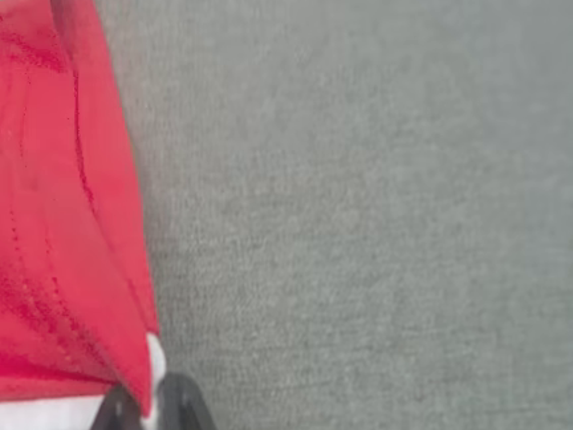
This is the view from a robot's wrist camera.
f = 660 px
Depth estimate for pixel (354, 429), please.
138 millimetres.
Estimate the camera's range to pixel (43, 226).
137 millimetres.
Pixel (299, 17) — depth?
185 millimetres.
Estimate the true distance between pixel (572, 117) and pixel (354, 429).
84 millimetres.
